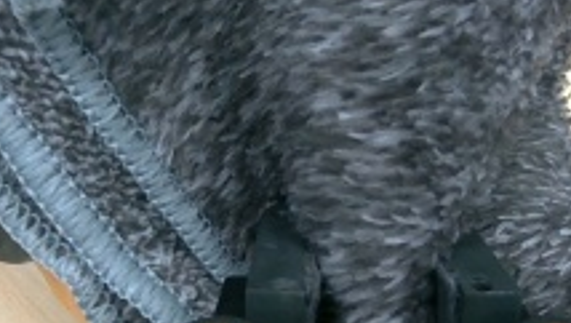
> How far back from the lens is the grey cloth at (332,60) (mm)?
roughly 82 mm
> dist the surface at (292,52) to the surface at (401,156) (mm)?
roughly 22 mm
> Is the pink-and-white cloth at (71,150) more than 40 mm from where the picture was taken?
pink-and-white cloth not visible
> What is the true 3D distance from the surface at (281,30) to the surface at (145,30) (mm)?
roughly 19 mm
